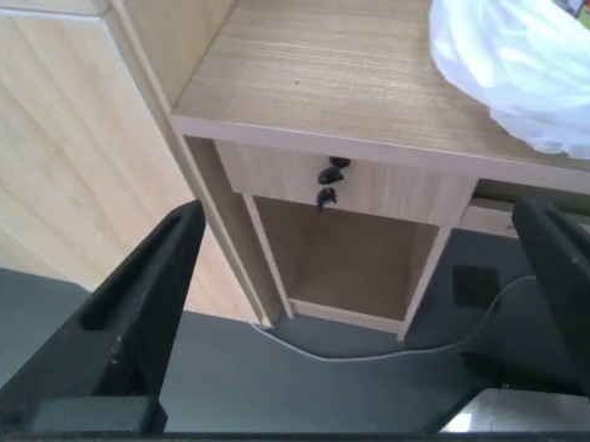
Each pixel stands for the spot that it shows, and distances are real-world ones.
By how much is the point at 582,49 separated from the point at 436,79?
14.7 centimetres

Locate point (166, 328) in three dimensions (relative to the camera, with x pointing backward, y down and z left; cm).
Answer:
(-9.9, 2.7, 3.2)

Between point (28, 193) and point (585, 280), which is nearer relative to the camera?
point (585, 280)

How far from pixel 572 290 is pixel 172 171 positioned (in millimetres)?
453

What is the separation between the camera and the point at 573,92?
1.003 ft

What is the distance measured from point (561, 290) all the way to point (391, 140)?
0.297m

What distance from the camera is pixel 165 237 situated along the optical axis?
111mm

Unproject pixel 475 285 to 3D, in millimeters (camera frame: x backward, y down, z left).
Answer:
(-1012, 170, -469)

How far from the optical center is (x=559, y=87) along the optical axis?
1.001ft

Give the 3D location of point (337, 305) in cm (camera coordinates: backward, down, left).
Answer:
(-90.5, 19.4, -9.6)

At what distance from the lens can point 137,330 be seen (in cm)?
8.5

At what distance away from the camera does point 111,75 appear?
37.4cm

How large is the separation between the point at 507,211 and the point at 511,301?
0.660m

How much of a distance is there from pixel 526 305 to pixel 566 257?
1038 mm

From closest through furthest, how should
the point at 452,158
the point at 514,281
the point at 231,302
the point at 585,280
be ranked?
1. the point at 585,280
2. the point at 452,158
3. the point at 231,302
4. the point at 514,281

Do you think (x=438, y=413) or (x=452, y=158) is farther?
(x=438, y=413)

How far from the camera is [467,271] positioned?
1034 millimetres

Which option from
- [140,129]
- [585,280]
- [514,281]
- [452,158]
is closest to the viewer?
[585,280]

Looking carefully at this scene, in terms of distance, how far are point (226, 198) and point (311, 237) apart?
1.410 ft

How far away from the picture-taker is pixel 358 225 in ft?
3.273

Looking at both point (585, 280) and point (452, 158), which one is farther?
point (452, 158)

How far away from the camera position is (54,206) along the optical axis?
633mm

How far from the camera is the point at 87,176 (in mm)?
533
